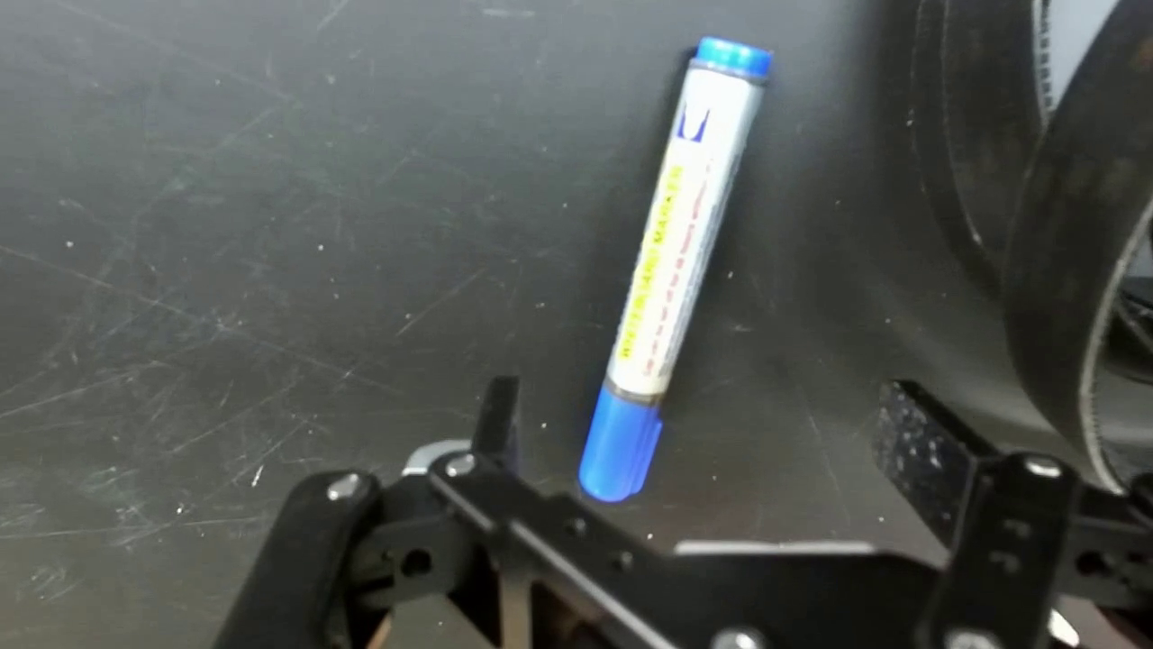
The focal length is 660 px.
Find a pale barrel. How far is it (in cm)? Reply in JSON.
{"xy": [684, 224], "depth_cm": 16.1}
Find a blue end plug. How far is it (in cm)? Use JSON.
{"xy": [734, 59], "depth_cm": 14.6}
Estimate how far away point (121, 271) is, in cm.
17.9
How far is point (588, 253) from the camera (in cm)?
18.1
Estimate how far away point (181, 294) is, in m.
0.182
